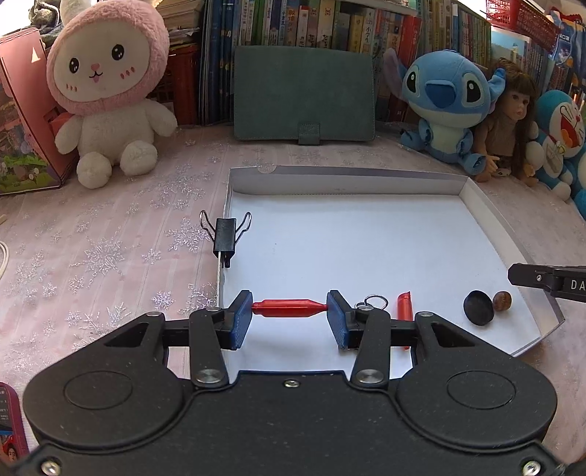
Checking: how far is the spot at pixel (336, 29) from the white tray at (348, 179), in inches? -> 11.8
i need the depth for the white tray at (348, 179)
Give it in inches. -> 11.2
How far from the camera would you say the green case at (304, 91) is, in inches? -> 14.3
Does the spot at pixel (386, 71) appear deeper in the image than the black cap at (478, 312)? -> Yes.
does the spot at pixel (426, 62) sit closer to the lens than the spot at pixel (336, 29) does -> Yes.
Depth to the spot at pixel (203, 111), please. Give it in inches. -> 15.9
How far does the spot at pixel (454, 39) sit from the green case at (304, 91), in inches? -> 14.6
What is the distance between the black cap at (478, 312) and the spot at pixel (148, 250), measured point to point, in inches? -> 11.8
